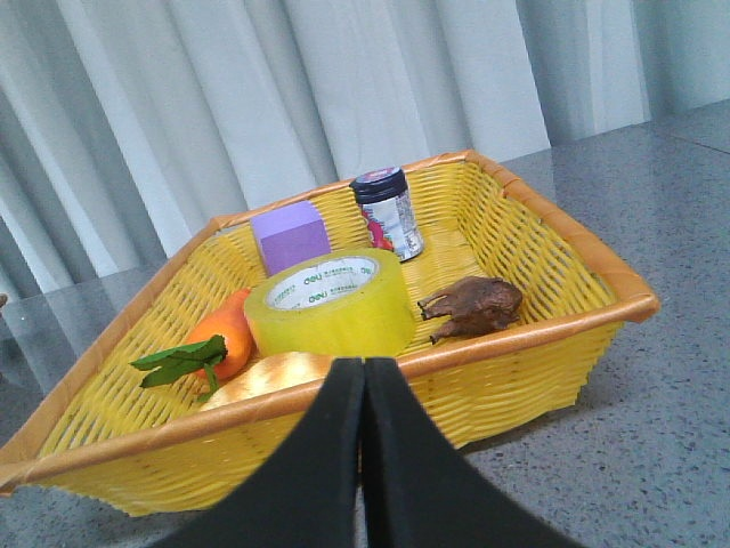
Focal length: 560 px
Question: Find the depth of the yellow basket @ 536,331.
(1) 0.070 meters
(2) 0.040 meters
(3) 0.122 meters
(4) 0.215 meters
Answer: (4)

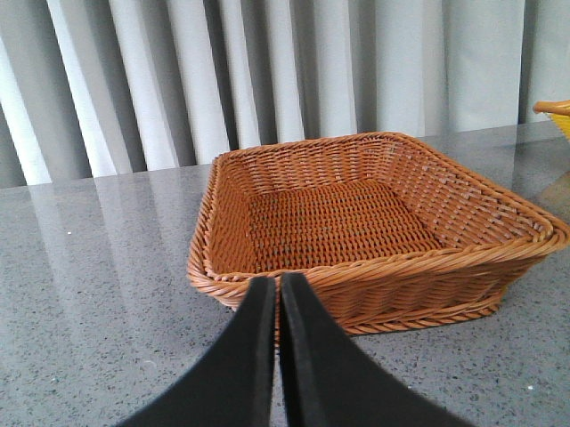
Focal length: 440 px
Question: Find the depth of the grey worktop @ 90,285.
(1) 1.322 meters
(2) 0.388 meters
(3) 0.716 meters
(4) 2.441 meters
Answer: (2)

